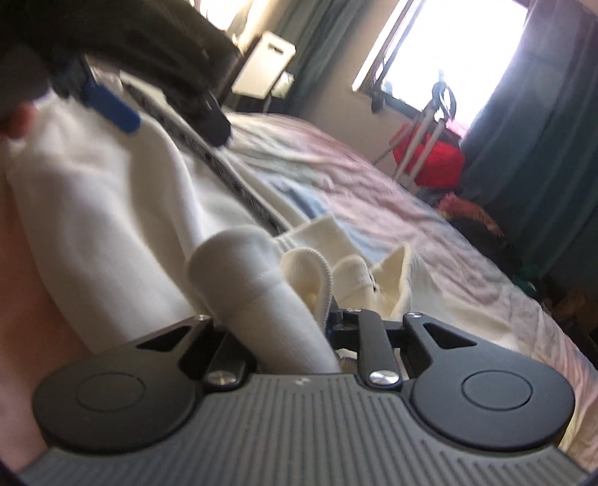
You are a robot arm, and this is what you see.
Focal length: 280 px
Operator: How far does the spot at pixel x=269, y=11 lie from the point of view of this shot?
Robot: 1.49 m
Operator: From the viewpoint of this shot, is the spot at pixel x=499, y=101 under 0.68 m away? Return a boolean.
Robot: false
Operator: From where the camera sits, does the spot at pixel x=454, y=40 lie nearer than the spot at pixel x=345, y=216? Return a boolean.
Robot: false
Operator: Seen from the camera, which is farther off, the spot at pixel x=458, y=85 or the spot at pixel x=352, y=66?
Robot: the spot at pixel x=352, y=66
Operator: Please tell me the depth of the spot at pixel x=474, y=51 as seen from the camera.
Robot: 1.25 m
Operator: What is the distance between the spot at pixel x=499, y=101 and the spot at pixel x=269, y=11, measured point to point?
Robot: 1.62 m
Operator: Determine the distance from the spot at pixel x=454, y=40 to the spot at pixel x=352, y=66.
Robot: 0.75 m
